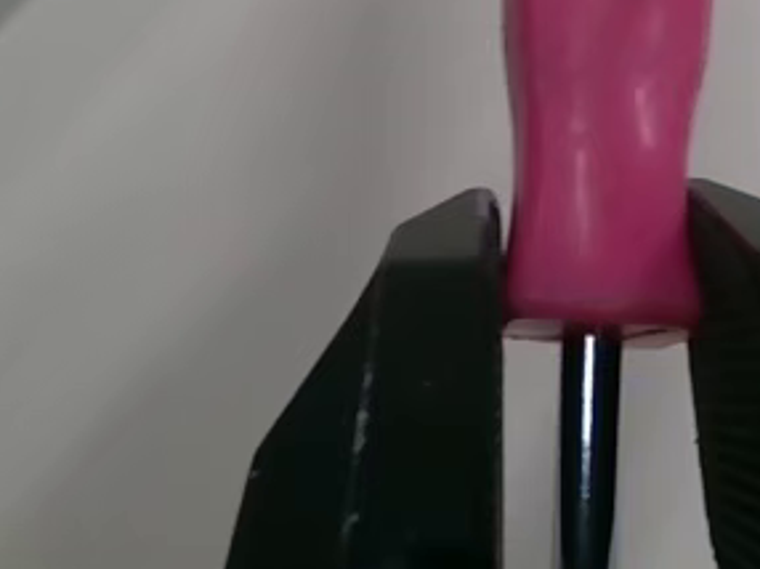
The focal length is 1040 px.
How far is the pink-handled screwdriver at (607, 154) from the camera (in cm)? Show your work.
Real span ≈ 1.6 cm
Endpoints: (516, 154), (686, 154)
Span in the image = 686 − 516 = 170 px
Depth = focal length × real span / span in the image = 1040 × 1.6 / 170 = 9.8 cm
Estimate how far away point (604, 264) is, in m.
0.091
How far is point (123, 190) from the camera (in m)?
0.161
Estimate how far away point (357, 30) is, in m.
0.181
